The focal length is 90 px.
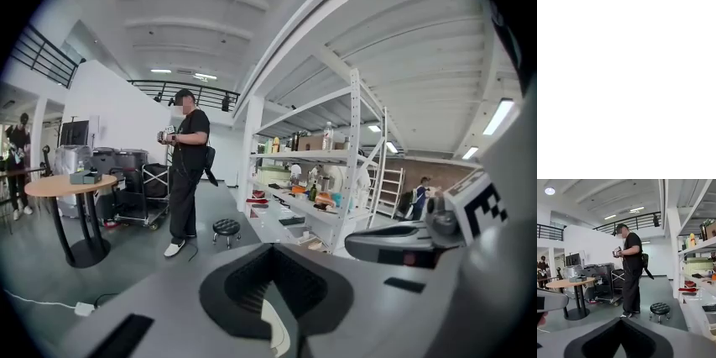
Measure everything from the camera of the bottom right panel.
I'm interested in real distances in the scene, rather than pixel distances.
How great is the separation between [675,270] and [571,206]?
716.2 centimetres

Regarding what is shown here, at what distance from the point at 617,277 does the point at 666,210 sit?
2408 millimetres

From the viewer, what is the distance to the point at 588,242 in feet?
12.876

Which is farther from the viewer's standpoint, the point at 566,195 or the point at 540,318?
the point at 566,195

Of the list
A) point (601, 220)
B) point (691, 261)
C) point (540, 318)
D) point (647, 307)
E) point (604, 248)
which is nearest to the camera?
point (540, 318)

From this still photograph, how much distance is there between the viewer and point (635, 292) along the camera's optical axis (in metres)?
1.468

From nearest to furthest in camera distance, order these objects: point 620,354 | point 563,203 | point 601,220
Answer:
point 620,354
point 563,203
point 601,220

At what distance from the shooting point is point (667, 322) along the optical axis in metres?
1.263

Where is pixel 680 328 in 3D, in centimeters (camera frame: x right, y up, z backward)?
(80.1, -85.5, -106.9)

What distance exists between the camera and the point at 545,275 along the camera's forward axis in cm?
257.0

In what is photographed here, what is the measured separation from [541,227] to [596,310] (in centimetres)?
554.8

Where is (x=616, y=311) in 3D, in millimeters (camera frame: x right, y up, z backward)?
(-203, -895, -1746)

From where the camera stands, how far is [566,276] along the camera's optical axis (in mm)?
2497

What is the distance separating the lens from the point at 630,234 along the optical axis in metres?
1.431

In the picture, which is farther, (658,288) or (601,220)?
(601,220)

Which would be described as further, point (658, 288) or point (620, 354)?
point (658, 288)

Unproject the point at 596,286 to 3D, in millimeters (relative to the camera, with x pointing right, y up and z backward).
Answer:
(-724, -426, -2042)

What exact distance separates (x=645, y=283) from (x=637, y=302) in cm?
234.0

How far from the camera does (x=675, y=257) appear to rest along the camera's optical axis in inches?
78.44

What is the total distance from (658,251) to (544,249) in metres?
7.052

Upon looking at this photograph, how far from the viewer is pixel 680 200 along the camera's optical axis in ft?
6.174

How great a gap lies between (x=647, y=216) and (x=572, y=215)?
549.7cm

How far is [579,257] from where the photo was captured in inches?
149.89
